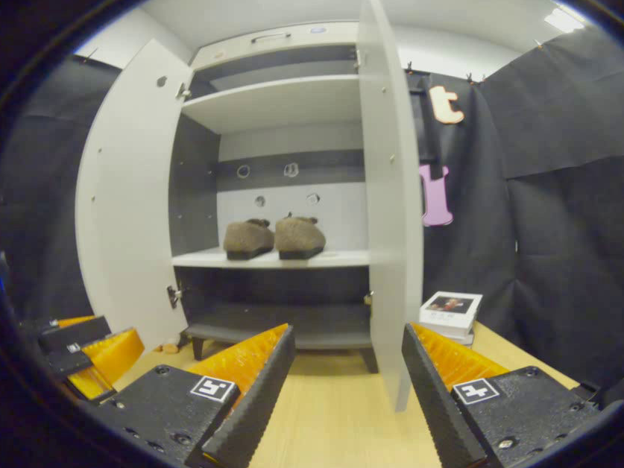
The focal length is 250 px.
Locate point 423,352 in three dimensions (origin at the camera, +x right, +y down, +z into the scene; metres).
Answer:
(0.055, 0.070, 0.097)

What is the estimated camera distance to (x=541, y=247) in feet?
2.167

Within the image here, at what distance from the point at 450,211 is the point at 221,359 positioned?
40.28 inches

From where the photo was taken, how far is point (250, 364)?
0.098 metres

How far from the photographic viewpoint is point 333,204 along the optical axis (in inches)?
27.80

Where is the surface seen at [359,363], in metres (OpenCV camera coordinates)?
(0.104, 0.359, 0.493)

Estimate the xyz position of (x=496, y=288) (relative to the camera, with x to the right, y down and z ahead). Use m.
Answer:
(0.881, 0.308, 0.871)

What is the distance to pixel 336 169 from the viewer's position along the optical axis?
69.5 cm

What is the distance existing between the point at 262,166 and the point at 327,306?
20.56 inches

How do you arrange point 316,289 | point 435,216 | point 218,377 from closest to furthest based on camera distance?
point 218,377, point 316,289, point 435,216

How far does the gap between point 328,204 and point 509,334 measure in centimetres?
124.3

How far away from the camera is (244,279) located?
0.741 meters

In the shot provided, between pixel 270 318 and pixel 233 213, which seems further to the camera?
pixel 233 213

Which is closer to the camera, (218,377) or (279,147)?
(218,377)

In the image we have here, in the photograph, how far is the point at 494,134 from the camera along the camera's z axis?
31.45 inches

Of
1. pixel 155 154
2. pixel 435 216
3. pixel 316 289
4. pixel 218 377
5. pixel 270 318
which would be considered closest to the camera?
pixel 218 377

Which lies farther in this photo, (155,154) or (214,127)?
(214,127)

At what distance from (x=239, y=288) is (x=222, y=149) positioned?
536 millimetres

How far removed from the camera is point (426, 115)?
858 mm

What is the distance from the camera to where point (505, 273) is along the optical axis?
33.46 inches

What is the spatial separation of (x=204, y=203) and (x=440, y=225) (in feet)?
2.943

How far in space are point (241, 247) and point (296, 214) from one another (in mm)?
293

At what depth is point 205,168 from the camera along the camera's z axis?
673 millimetres
